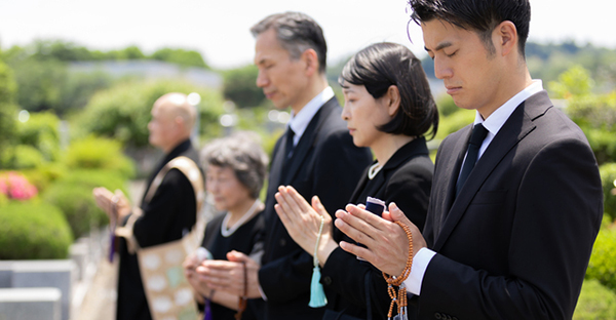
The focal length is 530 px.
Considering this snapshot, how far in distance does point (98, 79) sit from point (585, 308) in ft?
245

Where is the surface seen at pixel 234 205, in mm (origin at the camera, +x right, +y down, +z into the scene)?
(-529, 329, 3834)

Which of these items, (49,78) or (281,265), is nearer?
(281,265)

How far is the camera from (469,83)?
5.28 ft

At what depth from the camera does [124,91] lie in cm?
3019

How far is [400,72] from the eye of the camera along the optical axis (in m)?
2.30

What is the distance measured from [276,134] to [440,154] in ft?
51.2

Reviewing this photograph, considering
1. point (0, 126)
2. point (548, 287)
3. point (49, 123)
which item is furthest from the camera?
point (49, 123)

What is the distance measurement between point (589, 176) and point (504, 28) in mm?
489

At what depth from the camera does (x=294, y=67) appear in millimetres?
3115

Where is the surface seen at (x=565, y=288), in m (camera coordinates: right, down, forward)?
(0.68, 0.34, 1.42)

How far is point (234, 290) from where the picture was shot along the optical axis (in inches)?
122

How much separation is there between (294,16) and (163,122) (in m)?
2.28

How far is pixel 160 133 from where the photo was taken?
5.01 meters

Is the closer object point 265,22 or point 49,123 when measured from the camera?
point 265,22

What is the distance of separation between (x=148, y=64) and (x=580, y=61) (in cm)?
6448

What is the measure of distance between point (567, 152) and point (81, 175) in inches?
386

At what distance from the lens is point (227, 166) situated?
391 cm

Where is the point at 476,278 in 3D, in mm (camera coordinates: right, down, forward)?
(475, 334, 1498)

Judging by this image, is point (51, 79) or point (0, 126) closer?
point (0, 126)

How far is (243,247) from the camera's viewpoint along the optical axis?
143 inches

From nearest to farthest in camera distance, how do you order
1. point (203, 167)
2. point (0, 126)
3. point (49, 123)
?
1. point (203, 167)
2. point (0, 126)
3. point (49, 123)

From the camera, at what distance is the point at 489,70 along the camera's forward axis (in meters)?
1.59
